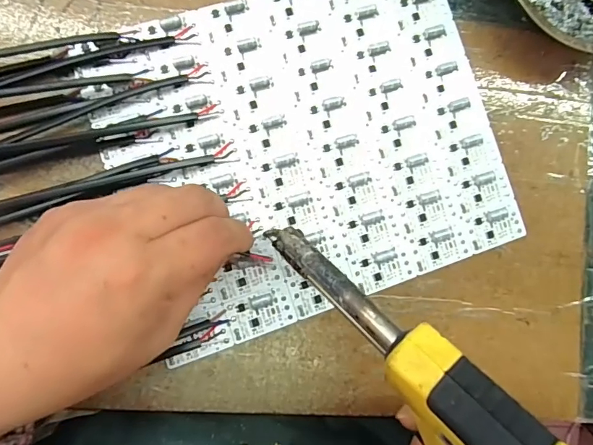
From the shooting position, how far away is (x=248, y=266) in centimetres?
26.9

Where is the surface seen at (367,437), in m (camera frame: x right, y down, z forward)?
(0.046, 0.135, 0.282)

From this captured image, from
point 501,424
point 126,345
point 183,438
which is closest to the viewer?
point 501,424

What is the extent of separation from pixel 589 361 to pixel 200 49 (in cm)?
32.9

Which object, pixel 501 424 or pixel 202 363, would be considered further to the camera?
pixel 202 363

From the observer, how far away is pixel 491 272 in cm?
27.7

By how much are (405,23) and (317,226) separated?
0.147 meters

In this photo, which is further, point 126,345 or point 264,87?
point 264,87

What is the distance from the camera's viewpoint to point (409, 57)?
26.6 centimetres

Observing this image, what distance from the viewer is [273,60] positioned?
26.3 centimetres

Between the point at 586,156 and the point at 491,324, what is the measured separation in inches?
5.31

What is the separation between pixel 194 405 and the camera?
272 millimetres

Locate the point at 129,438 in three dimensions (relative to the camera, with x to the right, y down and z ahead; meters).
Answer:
(-0.091, 0.118, 0.260)

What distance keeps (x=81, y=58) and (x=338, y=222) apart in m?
0.185

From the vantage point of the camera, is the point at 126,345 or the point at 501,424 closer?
the point at 501,424

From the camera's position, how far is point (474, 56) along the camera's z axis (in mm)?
268

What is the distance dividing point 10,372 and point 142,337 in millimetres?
48

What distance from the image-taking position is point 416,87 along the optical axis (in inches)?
10.51

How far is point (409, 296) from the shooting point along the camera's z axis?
276mm

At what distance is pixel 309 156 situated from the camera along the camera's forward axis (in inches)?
10.52

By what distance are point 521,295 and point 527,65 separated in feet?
0.518

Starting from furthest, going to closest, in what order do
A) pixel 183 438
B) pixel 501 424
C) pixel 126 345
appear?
pixel 183 438
pixel 126 345
pixel 501 424

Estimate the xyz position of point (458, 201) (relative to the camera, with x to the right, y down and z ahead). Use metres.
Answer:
(0.107, -0.014, 0.272)
